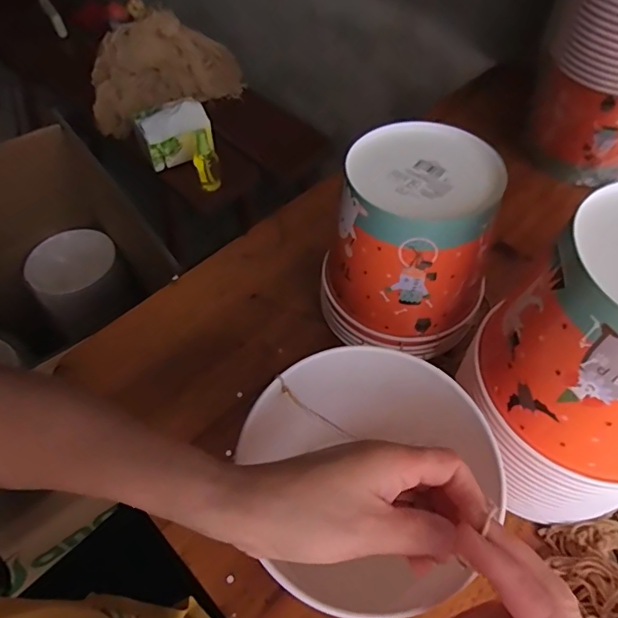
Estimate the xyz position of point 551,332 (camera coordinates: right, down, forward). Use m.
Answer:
(0.143, 0.014, 0.287)

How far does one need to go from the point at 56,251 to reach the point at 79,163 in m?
0.192

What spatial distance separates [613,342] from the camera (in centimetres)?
25.4

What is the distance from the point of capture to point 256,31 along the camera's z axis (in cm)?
127.9

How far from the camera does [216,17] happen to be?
1200 millimetres

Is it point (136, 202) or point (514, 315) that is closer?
point (514, 315)

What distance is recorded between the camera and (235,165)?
0.992 metres

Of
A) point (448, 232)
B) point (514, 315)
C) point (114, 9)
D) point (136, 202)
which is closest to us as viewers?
point (514, 315)

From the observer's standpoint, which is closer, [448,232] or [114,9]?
[448,232]

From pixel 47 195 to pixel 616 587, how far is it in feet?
3.091

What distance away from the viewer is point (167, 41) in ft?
3.394

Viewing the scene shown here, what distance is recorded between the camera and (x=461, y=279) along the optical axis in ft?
1.369

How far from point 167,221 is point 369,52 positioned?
0.558 m

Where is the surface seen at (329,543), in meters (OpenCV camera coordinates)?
(0.010, 0.110, 0.228)

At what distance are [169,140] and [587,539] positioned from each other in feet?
2.850

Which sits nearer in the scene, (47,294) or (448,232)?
(448,232)

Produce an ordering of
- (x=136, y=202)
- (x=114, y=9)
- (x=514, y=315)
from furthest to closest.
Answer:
(x=114, y=9) → (x=136, y=202) → (x=514, y=315)

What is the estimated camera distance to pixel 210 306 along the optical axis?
0.527m

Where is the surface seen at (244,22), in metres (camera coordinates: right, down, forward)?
(-0.166, -0.732, 1.245)

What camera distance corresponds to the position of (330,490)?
23.4cm

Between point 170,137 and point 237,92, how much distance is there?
0.316 m

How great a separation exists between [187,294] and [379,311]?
0.709 feet

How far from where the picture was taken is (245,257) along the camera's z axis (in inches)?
22.79
